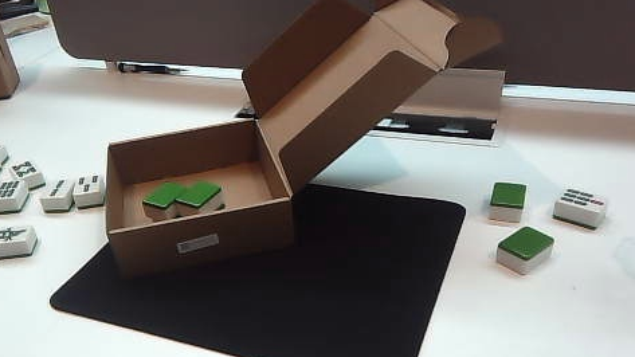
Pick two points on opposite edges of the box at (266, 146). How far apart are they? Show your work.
True span: about 41.9 cm
Edge pixels: (114, 253), (456, 15)
Span in pixels = sqrt((456 - 114)^2 + (253 - 15)^2) = 417 px
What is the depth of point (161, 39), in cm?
104.7
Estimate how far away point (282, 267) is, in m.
0.623
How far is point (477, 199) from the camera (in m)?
0.690
